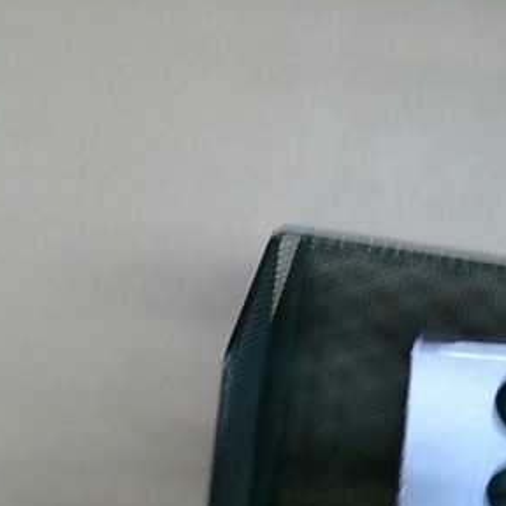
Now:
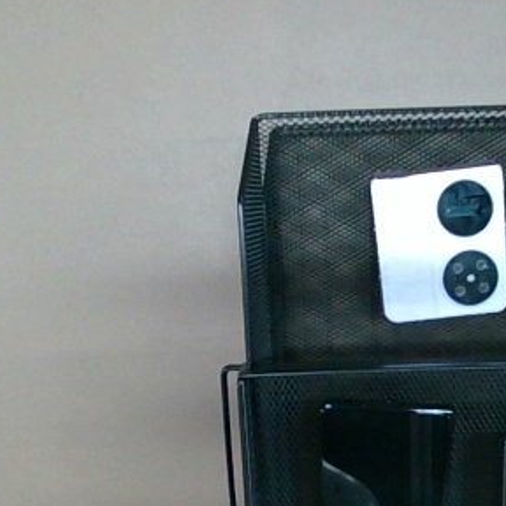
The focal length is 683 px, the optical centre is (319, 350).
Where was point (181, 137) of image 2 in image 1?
[191, 226]
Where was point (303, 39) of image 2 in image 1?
[362, 134]
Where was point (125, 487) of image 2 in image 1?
out of view
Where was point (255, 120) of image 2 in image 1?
[277, 236]
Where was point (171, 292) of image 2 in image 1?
[144, 407]
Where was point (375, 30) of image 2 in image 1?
[454, 140]
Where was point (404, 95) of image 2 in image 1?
[477, 225]
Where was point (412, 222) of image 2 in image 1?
[459, 406]
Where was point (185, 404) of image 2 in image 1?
out of view
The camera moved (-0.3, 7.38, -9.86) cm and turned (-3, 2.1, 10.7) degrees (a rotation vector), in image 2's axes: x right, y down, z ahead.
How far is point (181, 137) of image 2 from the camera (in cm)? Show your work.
In image 1: (191, 226)
Lens distortion: small
Without the rotation = (191, 226) rotated by (3, -2.1, -10.7) degrees = (139, 217)
Shift in y = 217 - 137 = 80 px
Pixels from centre = 217 - 350 = -133 px
Depth = (focal length · move down - pixels from centre · move ahead) / shift = (683 · 7.38 - (-133) · (-9.86)) / 80 = (5040.54 - 1311.38) / 80 = 3729.16 / 80 = 46.6 cm
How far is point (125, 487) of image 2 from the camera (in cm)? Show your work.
In image 1: out of view, so can't triangulate
Depth by eye ≈ 52.1 cm
